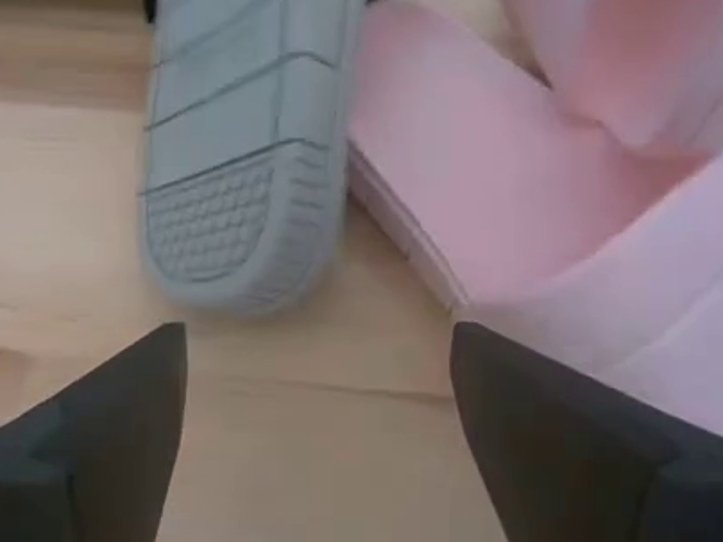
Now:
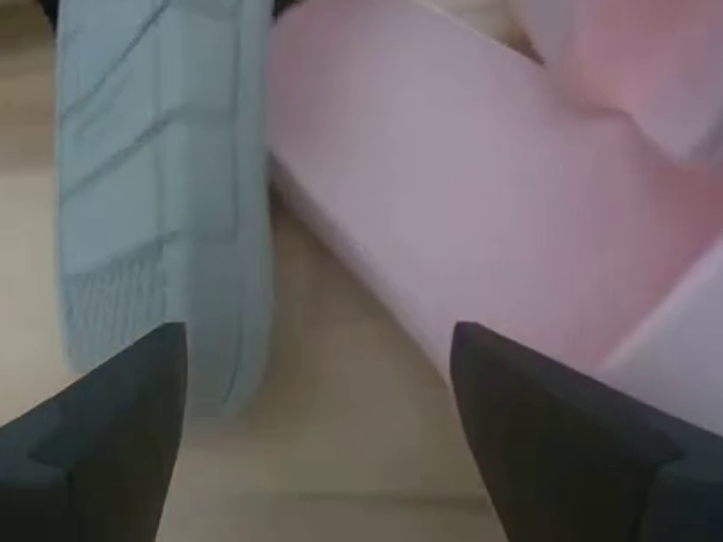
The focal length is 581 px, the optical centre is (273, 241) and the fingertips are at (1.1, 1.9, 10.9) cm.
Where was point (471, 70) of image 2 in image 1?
[488, 80]
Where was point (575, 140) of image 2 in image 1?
[565, 140]
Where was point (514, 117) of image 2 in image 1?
[517, 118]
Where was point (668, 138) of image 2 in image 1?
[631, 139]
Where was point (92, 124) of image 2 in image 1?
[193, 65]
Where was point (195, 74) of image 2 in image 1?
[317, 26]
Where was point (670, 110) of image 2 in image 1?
[634, 112]
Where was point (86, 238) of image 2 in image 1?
[180, 156]
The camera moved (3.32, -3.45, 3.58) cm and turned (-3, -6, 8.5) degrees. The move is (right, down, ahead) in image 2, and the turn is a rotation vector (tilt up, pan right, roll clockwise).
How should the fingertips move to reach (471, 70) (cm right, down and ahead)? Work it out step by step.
In image 1: (488, 80)
Lens distortion: small
Without the rotation = (488, 80) rotated by (3, 6, -8.5) degrees = (534, 2)
Shift in y = 2 - 70 = -68 px
Pixels from centre = 2 - 241 = -239 px
Depth = (focal length * move down - pixels from centre * move ahead) / shift = (581 * (-3.45) - (-239) * 3.58) / (-68) = (-2004.45 - (-855.62)) / (-68) = -1148.83 / (-68) = 16.9 cm
Right of the camera = (x - centre x) * depth / focal length = (471 - 273) * 16.9 / 581 = 5.8 cm
Down from the camera = (y - centre y) * depth / focal length = (70 - 241) * 16.9 / 581 = -5.0 cm
Offset = (right, down, depth) - fingertips = (5.8, -5.0, 16.9) - (1.1, 1.9, 10.9) = (4.7, -6.9, 6.0) cm
If I closed now, would that point be between the fingertips? no
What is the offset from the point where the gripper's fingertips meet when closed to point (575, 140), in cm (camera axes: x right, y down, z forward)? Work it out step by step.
In image 1: (565, 140)
Lens distortion: small
Without the rotation = (565, 140) rotated by (3, 6, -8.5) degrees = (628, 51)
Shift in y = 51 - 140 = -89 px
Pixels from centre = 51 - 241 = -190 px
Depth = (focal length * move down - pixels from centre * move ahead) / shift = (581 * (-3.45) - (-190) * 3.58) / (-89) = (-2004.45 - (-680.2)) / (-89) = -1324.25 / (-89) = 14.9 cm
Right of the camera = (x - centre x) * depth / focal length = (575 - 273) * 14.9 / 581 = 7.7 cm
Down from the camera = (y - centre y) * depth / focal length = (140 - 241) * 14.9 / 581 = -2.6 cm
Offset = (right, down, depth) - fingertips = (7.7, -2.6, 14.9) - (1.1, 1.9, 10.9) = (6.6, -4.5, 4.0) cm
If I closed now, would that point be between the fingertips? no
